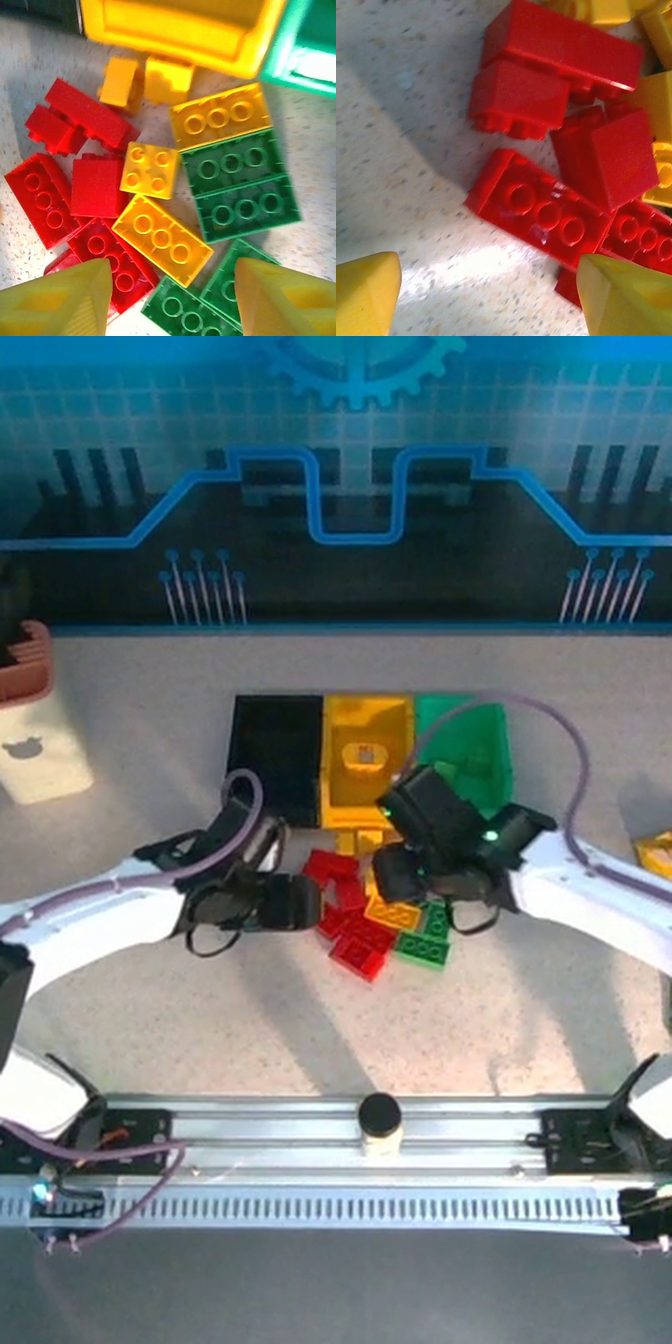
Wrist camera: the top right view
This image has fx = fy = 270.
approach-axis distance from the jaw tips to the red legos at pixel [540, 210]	3.3 cm
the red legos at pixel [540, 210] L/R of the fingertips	right
